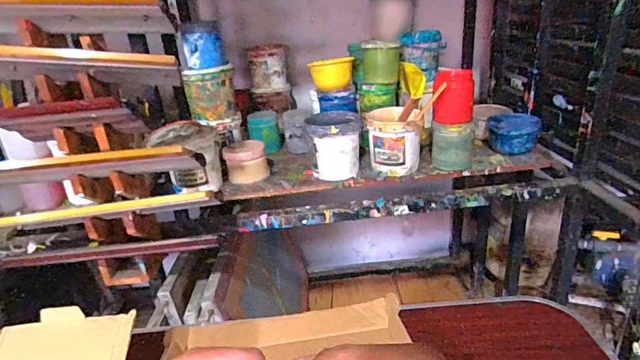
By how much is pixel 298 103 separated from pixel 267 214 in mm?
627

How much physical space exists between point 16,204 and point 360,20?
3.307 ft

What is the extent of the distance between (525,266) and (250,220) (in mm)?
897

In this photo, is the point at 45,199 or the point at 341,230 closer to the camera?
the point at 45,199

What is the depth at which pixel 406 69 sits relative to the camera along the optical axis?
974 millimetres

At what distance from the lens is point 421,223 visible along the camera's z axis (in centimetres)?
162.8

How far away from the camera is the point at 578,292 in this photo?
4.096ft

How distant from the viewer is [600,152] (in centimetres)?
76.7

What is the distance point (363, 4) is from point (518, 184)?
0.703 metres

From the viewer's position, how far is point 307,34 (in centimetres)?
126.6

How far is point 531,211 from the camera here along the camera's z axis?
1.172m

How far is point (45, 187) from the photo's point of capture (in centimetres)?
85.5

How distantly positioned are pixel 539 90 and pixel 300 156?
58.1 cm

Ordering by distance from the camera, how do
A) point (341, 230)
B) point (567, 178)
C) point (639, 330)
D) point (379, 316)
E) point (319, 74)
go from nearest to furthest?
point (379, 316) < point (639, 330) < point (567, 178) < point (319, 74) < point (341, 230)

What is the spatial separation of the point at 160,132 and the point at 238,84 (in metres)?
0.507

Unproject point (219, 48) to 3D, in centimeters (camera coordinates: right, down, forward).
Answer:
(-22.6, -29.4, 91.2)

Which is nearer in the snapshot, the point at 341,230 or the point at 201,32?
the point at 201,32

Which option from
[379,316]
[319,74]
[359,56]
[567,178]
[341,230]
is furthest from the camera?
[341,230]

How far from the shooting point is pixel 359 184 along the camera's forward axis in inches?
34.35

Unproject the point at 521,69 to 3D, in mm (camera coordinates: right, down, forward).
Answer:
(491, -271, 994)

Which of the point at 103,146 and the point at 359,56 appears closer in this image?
the point at 103,146

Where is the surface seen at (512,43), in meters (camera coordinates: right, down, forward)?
(0.479, -0.339, 1.013)

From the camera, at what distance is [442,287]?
4.801ft
